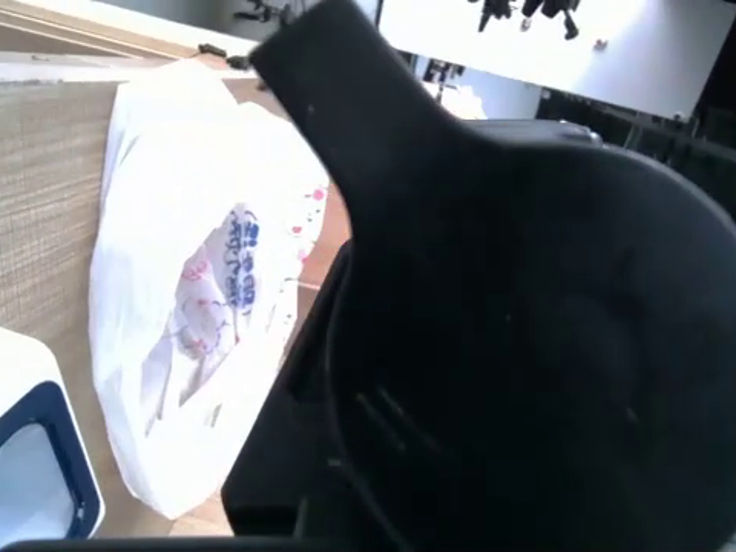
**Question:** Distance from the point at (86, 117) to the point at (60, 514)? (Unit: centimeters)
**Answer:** 19

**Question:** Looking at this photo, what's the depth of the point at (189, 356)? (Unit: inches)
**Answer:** 19

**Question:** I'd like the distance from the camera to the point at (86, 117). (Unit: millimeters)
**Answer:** 265

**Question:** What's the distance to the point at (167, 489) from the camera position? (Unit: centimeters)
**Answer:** 30

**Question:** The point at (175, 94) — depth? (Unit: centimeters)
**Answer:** 31

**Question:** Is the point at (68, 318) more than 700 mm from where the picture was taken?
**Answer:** No.

